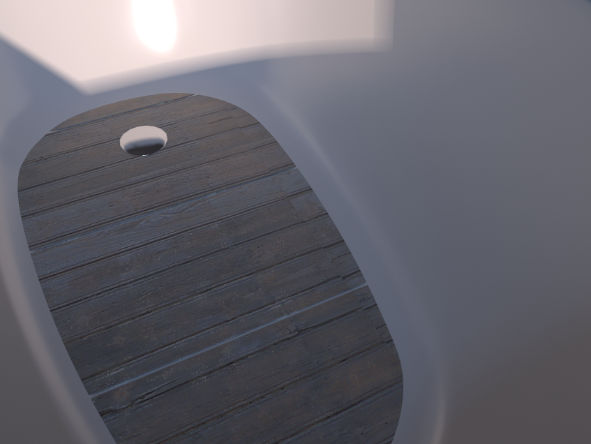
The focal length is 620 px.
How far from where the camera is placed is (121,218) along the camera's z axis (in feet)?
4.73

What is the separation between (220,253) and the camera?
4.54 ft

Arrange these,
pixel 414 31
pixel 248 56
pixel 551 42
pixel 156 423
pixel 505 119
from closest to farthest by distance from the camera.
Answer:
1. pixel 551 42
2. pixel 505 119
3. pixel 156 423
4. pixel 414 31
5. pixel 248 56

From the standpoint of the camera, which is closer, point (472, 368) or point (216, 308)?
point (472, 368)

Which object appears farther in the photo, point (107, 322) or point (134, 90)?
point (134, 90)

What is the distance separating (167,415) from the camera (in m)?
1.13

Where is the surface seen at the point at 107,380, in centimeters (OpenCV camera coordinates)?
(-35, 30, 117)

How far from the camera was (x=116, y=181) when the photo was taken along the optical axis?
152 centimetres

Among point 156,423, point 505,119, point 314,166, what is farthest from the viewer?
point 314,166

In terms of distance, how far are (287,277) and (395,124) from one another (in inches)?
15.9

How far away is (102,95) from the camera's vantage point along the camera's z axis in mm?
1728

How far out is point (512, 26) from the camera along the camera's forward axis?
3.31 feet

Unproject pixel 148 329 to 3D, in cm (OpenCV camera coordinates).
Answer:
(-29, 21, 125)

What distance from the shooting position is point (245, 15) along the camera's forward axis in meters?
1.70

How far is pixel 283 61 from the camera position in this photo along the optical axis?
1.66 metres

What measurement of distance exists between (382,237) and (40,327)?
2.39 ft

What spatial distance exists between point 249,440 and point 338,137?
0.74 meters

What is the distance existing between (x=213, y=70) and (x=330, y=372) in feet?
3.21

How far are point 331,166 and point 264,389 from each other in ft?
1.95

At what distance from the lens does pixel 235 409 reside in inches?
44.9

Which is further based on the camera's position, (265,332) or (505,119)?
(265,332)

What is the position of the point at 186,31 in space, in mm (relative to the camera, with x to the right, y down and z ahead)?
(-311, -544, 1763)

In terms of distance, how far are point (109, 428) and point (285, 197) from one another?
654 mm
